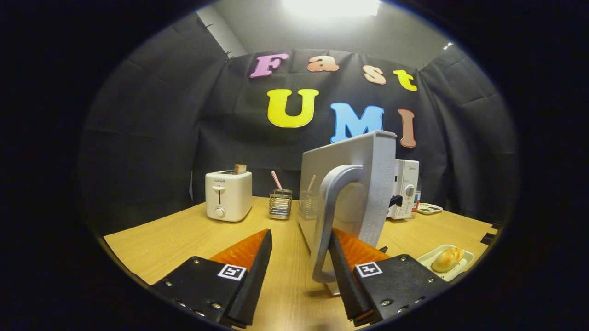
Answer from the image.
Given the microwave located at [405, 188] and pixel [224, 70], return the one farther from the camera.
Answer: That would be pixel [224, 70].
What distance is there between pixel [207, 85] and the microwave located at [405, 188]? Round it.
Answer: I get 128 centimetres.
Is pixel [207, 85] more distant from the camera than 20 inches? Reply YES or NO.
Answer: YES.
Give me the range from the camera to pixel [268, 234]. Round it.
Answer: It's about 13 centimetres away.
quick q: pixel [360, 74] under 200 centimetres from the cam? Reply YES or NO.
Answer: YES.
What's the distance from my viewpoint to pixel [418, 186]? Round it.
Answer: Looks like 42 centimetres.
